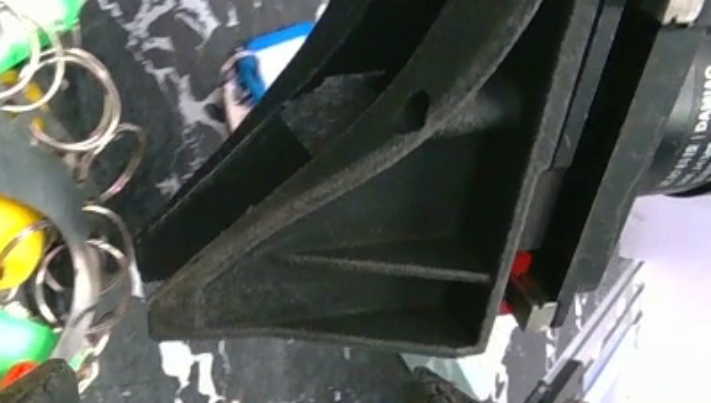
Report the depth value at the spot at pixel (670, 312). Report lengths in centimetres. Roughly is fine. -> ~76 cm
How far off is the spot at pixel (335, 98) from whoever took this picture (centimetres)? Roughly is fine. -> ~18 cm
Compare the depth of the spot at pixel (184, 102) and the spot at pixel (70, 286). Which is farther? -> the spot at pixel (184, 102)
For this image, determine the depth of the spot at pixel (57, 298). Report lengths in centimetres. Roughly is fine. -> ~18 cm
